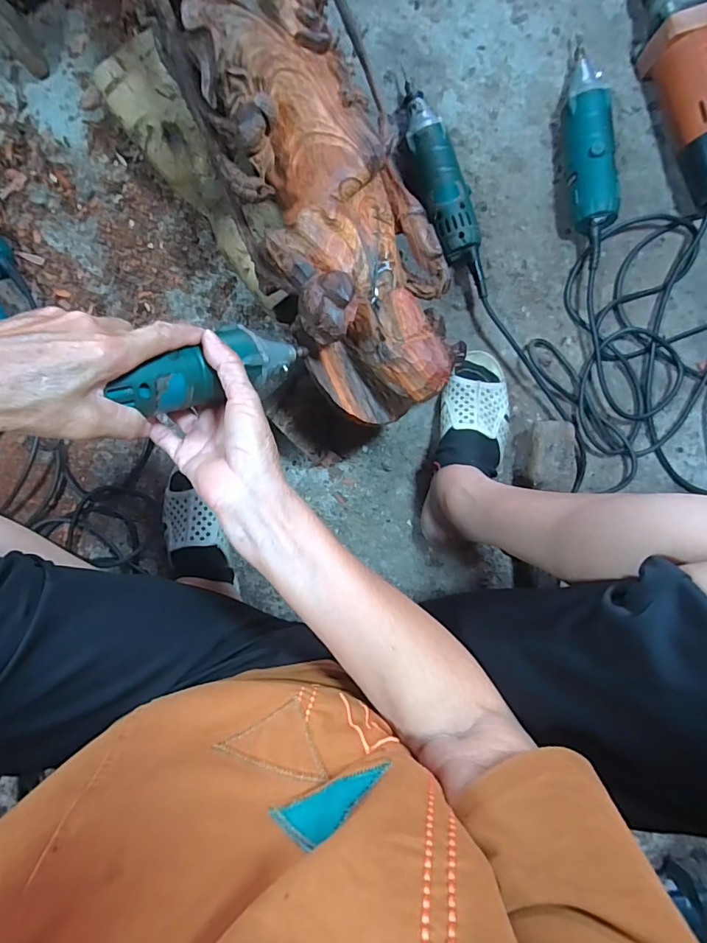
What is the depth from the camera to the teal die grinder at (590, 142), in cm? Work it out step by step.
Edges: (579, 49), (595, 230)
Actual span across the view ≈ 21.5 cm
Span in pixels = √((595 - 579)² + (230 - 49)²) = 182 px
Focal length ≈ 470 px
Distance = focal length · actual span / span in pixels = 470 · 21.5 / 182 = 55.5 cm
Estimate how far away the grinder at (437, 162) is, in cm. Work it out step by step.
Edges: (405, 82), (471, 257)
Actual span across the view ≈ 22.4 cm
Span in pixels = √((471 - 405)² + (257 - 82)²) = 187 px
Distance = focal length · actual span / span in pixels = 470 · 22.4 / 187 = 56.3 cm
